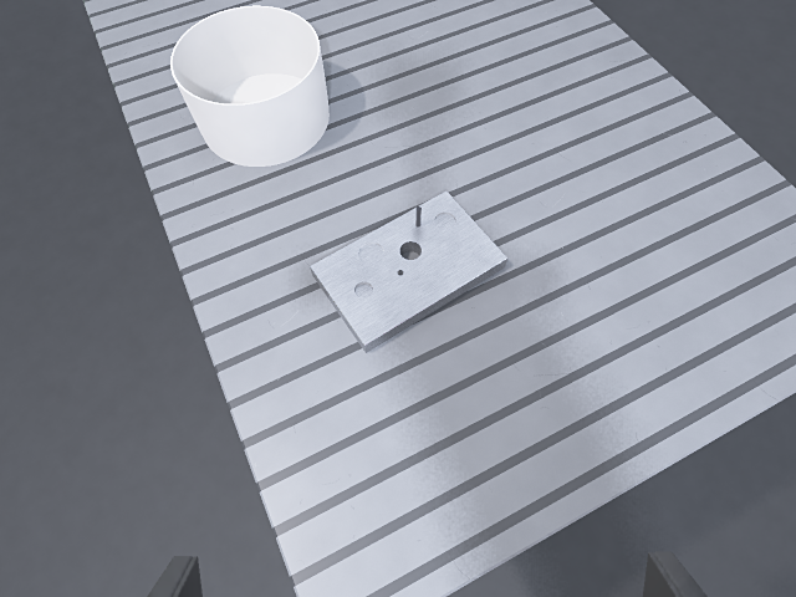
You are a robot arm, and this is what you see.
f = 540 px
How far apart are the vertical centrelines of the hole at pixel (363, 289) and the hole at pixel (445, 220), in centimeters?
around 10.9 cm

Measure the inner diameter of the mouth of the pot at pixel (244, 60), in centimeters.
around 14.8 cm

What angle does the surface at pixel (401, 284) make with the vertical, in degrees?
around 90 degrees

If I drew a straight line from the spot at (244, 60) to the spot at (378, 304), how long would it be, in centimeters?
around 36.1 cm

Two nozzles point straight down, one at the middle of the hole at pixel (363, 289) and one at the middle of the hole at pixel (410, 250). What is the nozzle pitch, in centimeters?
around 6.1 cm

